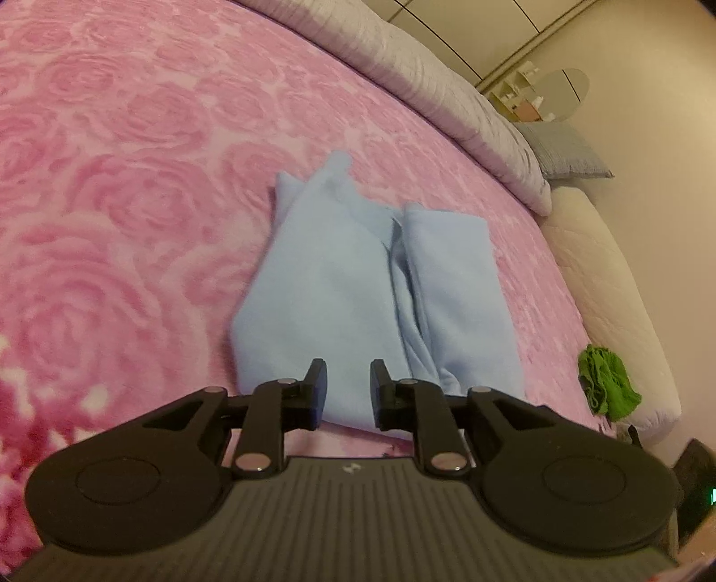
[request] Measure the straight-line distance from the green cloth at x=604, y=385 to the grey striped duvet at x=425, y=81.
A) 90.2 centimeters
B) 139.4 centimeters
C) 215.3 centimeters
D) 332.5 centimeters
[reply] A
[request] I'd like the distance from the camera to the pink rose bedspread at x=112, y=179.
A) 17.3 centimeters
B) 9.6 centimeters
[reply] A
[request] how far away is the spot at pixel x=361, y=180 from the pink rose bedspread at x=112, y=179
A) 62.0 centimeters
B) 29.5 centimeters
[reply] B
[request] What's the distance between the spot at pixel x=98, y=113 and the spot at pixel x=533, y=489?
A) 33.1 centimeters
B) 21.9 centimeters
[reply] A
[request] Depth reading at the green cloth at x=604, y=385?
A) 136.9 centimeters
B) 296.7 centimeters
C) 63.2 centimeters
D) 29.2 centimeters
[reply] C
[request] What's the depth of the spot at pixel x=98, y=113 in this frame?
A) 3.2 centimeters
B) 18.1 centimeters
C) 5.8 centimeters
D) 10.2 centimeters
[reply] B
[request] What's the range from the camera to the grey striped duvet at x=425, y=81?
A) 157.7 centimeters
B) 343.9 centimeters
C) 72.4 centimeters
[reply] C
